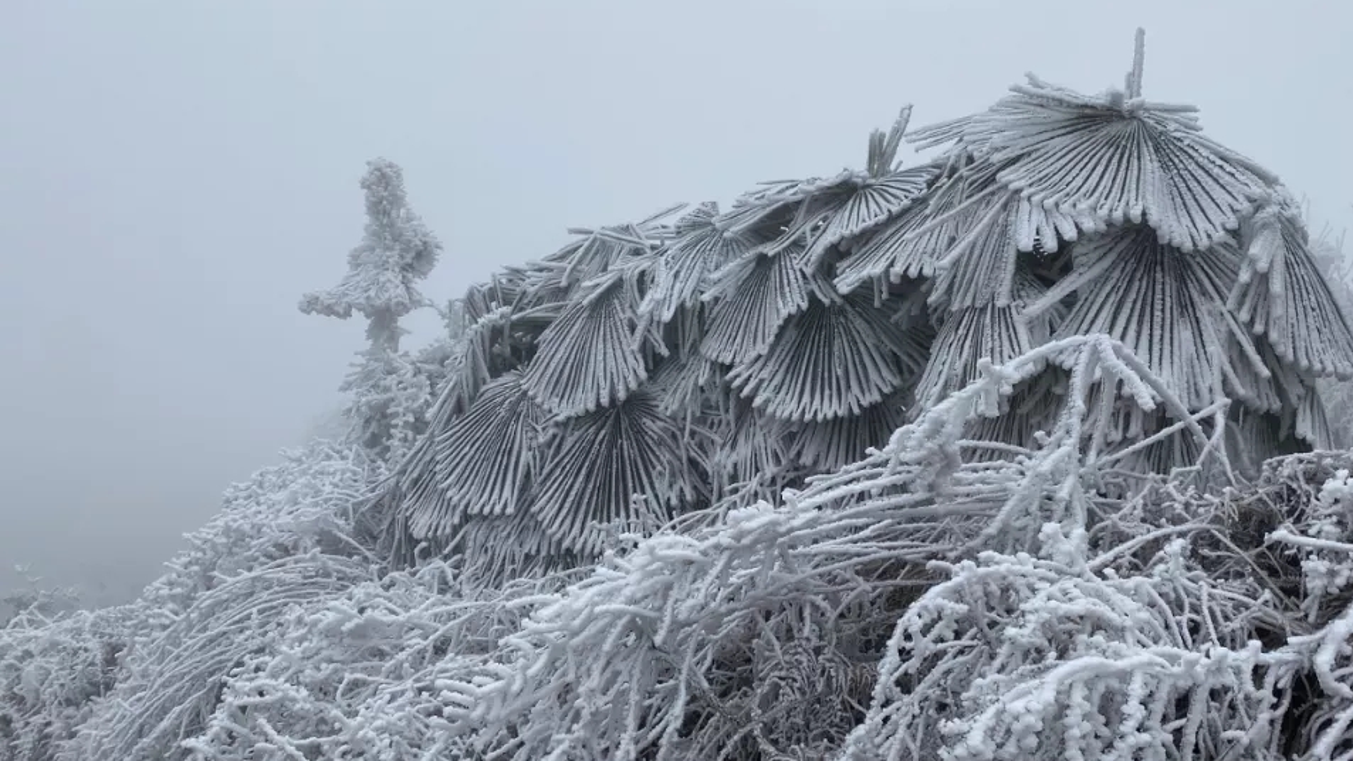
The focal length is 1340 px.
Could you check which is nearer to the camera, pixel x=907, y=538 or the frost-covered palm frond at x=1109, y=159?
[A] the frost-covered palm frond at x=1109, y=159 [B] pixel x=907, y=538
[B] pixel x=907, y=538
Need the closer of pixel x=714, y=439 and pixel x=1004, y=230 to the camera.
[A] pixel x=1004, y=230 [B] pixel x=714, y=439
[A] pixel x=1004, y=230
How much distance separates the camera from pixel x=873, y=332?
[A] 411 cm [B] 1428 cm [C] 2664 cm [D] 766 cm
[A] 411 cm
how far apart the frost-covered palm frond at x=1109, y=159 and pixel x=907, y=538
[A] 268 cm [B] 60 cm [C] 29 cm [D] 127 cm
[D] 127 cm
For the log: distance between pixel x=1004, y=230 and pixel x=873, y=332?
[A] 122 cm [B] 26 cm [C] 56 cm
[C] 56 cm
